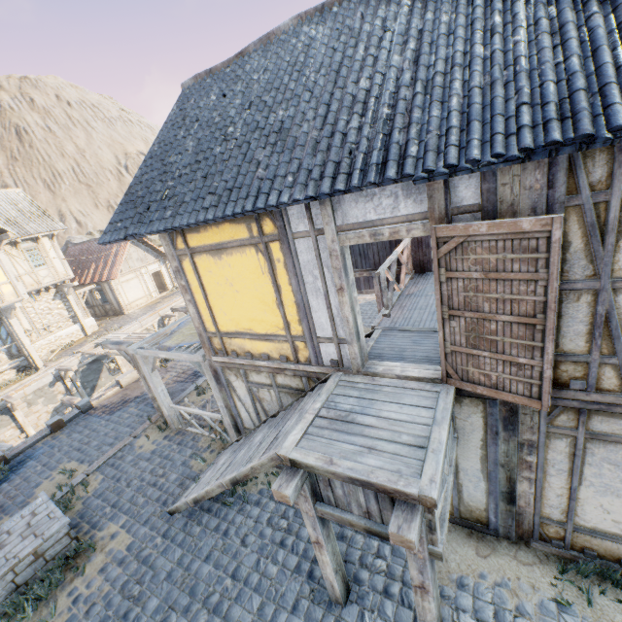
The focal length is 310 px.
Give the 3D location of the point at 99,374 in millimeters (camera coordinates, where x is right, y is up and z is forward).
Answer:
(-12946, -3899, 19047)

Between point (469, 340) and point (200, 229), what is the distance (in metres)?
4.60

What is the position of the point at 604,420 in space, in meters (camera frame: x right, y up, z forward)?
(3.52, -1.31, 3.72)

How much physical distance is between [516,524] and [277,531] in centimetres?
421

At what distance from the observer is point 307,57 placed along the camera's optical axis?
16.7 feet

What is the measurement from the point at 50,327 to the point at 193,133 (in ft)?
67.8

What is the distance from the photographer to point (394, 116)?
3.51m

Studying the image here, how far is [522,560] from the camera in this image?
4840 millimetres

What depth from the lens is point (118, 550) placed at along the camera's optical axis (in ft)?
21.2

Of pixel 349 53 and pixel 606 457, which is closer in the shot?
pixel 606 457

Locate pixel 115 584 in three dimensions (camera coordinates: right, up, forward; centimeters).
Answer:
(-368, -515, 585)

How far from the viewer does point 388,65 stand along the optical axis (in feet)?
13.2

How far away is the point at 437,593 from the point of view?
3809 mm

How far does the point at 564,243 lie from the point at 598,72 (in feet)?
4.71

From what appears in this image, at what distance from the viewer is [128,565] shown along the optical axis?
614 centimetres

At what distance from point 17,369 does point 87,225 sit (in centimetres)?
5357

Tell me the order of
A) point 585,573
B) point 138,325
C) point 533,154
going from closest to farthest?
point 533,154, point 585,573, point 138,325

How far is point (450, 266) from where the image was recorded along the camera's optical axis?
3629mm

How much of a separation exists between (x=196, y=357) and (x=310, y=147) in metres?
5.28

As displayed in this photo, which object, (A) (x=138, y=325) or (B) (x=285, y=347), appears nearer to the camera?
(B) (x=285, y=347)

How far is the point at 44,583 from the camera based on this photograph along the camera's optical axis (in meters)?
6.11

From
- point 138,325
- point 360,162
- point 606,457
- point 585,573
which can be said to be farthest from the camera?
point 138,325

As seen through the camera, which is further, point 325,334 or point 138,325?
point 138,325
